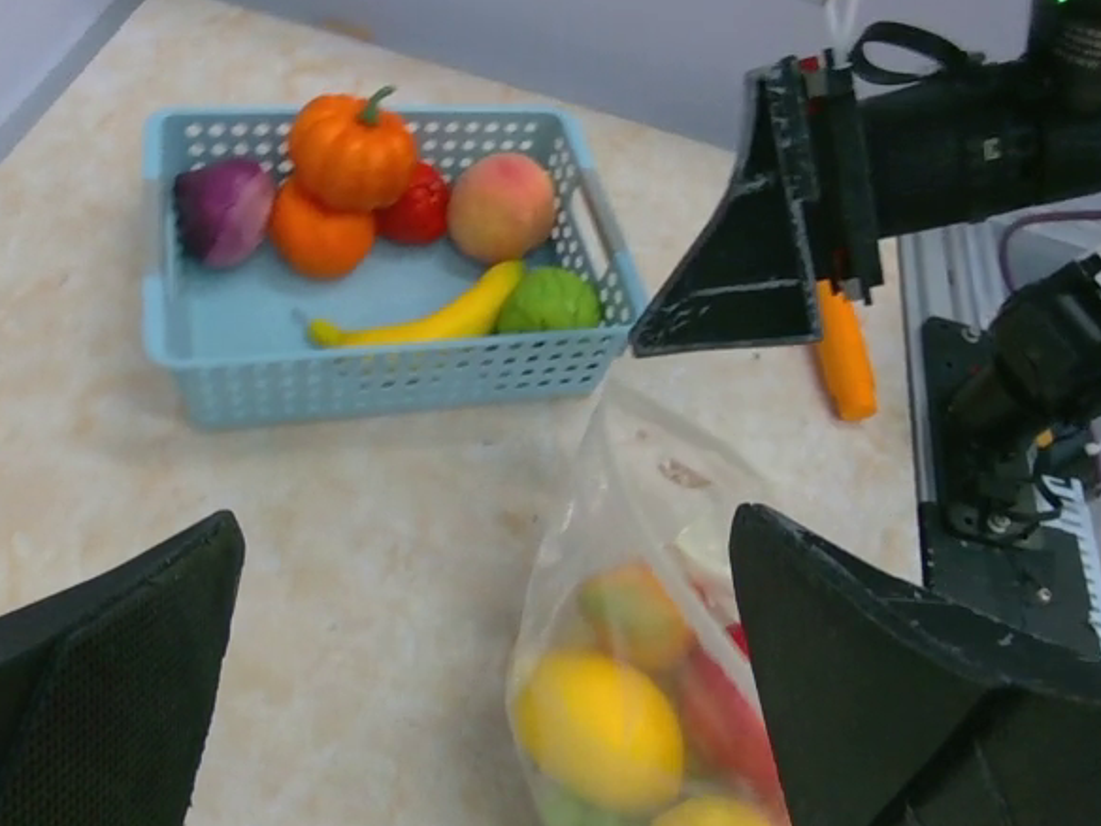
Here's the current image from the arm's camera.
Input: To grasp the lemon near (596, 713), what opening width is needed?
[a] 7.7 cm
[b] 4.5 cm
Output: a
Input: I'd like to know the distance between the lemon near (596, 713) and the banana near (468, 306).
[a] 10.0 cm
[b] 20.0 cm
[c] 14.1 cm
[d] 28.3 cm
Output: d
Input: Need depth of the lemon near (596, 713) from the camera.
[a] 339.6 cm
[b] 159.5 cm
[c] 35.2 cm
[d] 74.9 cm
Output: c
